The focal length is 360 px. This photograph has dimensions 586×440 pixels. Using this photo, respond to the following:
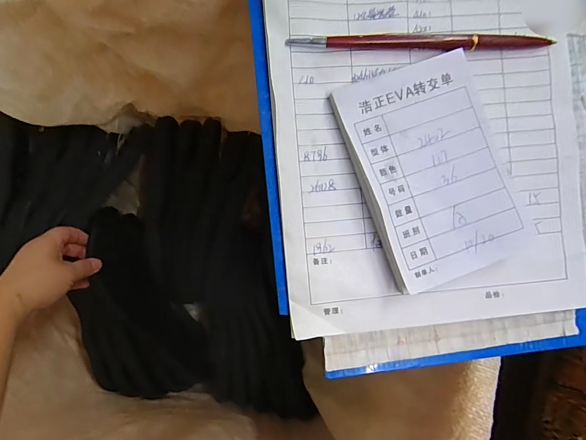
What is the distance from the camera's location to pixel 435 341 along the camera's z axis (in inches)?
8.70

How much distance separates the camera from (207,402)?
20.74 inches

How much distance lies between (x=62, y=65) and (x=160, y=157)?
0.555ft

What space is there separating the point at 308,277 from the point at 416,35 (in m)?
0.16

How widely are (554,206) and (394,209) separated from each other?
0.11 metres

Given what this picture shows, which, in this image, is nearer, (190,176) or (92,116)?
(92,116)

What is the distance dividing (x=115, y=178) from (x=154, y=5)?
32.6 centimetres

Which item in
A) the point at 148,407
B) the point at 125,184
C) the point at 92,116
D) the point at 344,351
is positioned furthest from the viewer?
the point at 125,184

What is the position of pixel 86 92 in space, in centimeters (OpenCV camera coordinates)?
(-23.0, -14.2, 40.3)

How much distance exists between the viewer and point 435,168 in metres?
0.22

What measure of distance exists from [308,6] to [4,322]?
13.25 inches

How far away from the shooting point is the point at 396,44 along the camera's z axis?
0.23 metres

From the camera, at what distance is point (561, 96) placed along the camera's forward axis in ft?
0.77

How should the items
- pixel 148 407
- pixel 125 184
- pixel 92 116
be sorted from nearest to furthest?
pixel 92 116 < pixel 148 407 < pixel 125 184

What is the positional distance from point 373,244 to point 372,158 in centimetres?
5.1

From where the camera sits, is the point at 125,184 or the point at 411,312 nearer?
the point at 411,312

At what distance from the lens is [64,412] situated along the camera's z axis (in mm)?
436

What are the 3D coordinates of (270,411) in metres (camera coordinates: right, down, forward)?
(-0.033, 0.280, 0.520)

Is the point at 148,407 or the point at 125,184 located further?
the point at 125,184

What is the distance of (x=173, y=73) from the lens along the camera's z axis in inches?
14.38

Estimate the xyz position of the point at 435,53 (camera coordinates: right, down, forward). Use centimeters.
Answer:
(8.6, -10.0, 22.4)

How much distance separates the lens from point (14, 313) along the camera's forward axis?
30.9 centimetres

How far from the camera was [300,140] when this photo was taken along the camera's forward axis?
21.7cm
